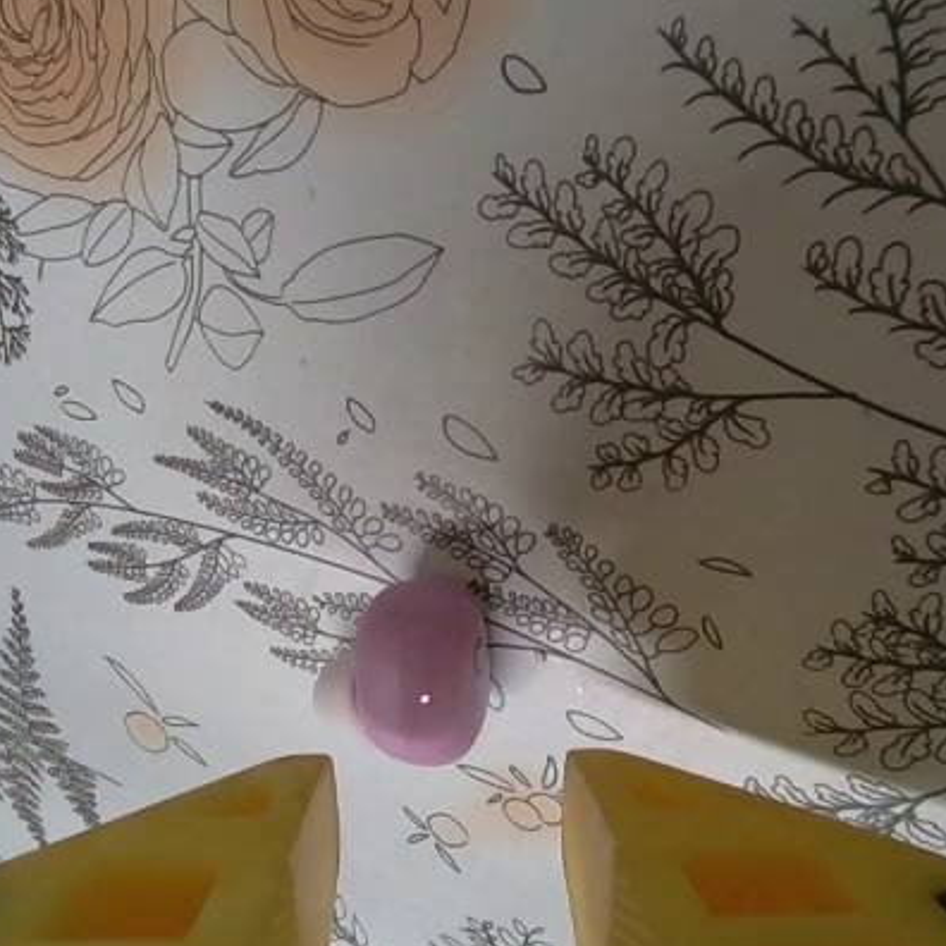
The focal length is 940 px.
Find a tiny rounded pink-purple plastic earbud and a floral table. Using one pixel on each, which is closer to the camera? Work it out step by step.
Tiny rounded pink-purple plastic earbud: pixel (419, 674), depth ~ 10.2 cm
Floral table: pixel (908, 80), depth ~ 7.1 cm
Depths: 7.1 < 10.2
Answer: floral table
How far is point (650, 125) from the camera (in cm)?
8.1
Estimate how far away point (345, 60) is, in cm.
9.1
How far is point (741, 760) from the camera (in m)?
0.101
